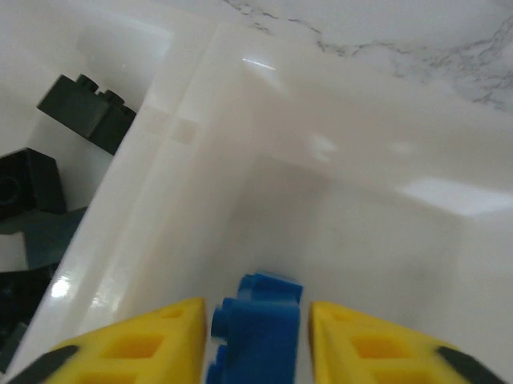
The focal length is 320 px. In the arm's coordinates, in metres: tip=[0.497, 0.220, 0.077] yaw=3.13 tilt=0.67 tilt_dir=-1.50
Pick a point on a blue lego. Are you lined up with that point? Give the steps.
Blue lego: pixel (257, 323)
Where the gripper would land if lowered vertically: (258, 316)
Offset right in the image ~ 0.001 m
Offset up in the image ~ 0.000 m
Image right, in the arm's axes = (cos(yaw), sin(yaw)) = (cos(3.13), sin(3.13)) = (-1.000, 0.012)
Image up, in the arm's axes = (-sin(yaw), cos(yaw)) = (-0.012, -1.000)
Move = offset right * image right + offset up * image up = 0.001 * (-1.000, 0.012) + 0.000 * (-0.012, -1.000) = (-0.001, 0.000) m
Goal = tip + move = (0.497, 0.220) + (-0.001, 0.000) = (0.496, 0.220) m
Length of the move = sqrt((-0.001)**2 + 0.000**2) = 0.001 m
Lined up (within 0.02 m)? 0.001 < 0.02, so yes
